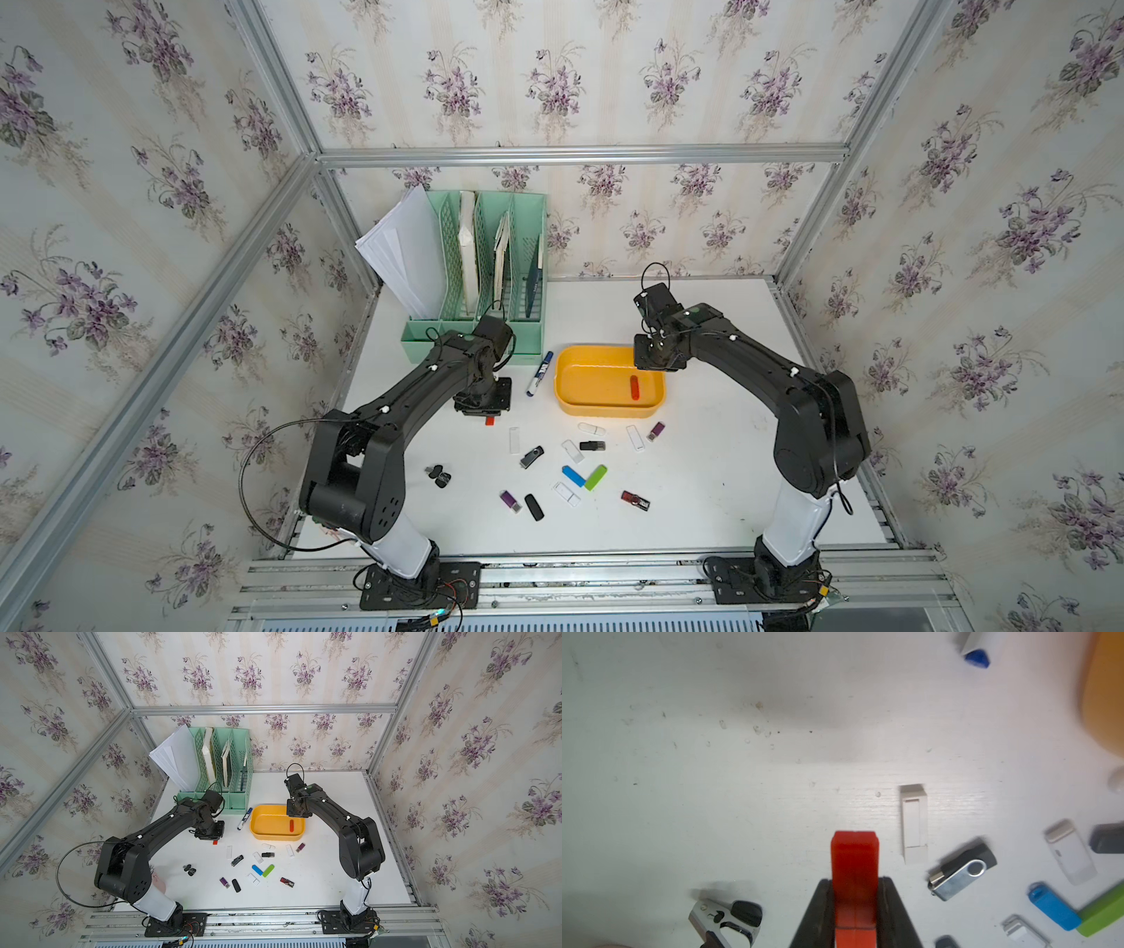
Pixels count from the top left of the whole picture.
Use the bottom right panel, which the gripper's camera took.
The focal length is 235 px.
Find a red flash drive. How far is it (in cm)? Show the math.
Pixel: (855, 857)
Edge pixels: (834, 893), (876, 893)
Size in pixels = 876 − 834 = 42 px
True size ≈ 1.5 cm
Depth = focal length × true size ÷ size in pixels = 235 × 1.5 ÷ 42 = 8.4 cm
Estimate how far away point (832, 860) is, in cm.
8.2
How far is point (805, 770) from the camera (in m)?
0.161
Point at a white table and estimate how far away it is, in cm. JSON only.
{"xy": [709, 657], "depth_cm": 13.9}
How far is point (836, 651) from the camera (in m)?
0.138
